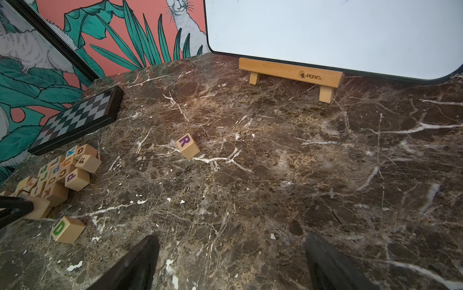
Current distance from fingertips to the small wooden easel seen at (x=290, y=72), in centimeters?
approximately 27.7 cm

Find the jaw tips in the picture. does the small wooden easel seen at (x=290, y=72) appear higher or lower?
higher

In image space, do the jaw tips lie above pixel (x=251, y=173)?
no

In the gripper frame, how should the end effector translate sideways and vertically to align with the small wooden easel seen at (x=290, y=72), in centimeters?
right 10.5 cm and up 7.3 cm

